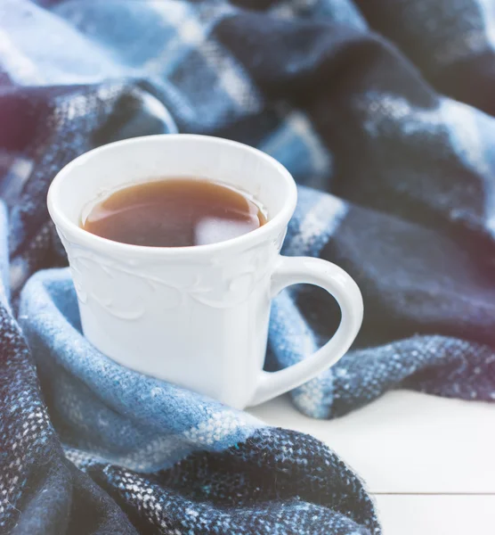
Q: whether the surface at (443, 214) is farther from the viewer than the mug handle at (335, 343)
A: yes
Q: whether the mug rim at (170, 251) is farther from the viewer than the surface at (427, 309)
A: no
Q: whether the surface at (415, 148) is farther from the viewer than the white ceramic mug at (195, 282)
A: yes
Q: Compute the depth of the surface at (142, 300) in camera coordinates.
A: 31.2 cm
